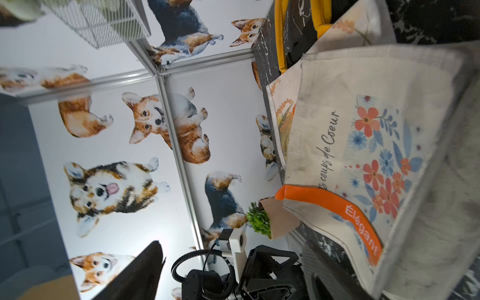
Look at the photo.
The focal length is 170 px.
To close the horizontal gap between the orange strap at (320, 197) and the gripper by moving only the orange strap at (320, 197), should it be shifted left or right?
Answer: Left
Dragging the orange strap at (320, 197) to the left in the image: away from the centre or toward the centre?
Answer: Toward the centre
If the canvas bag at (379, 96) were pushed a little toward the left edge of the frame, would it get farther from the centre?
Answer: No
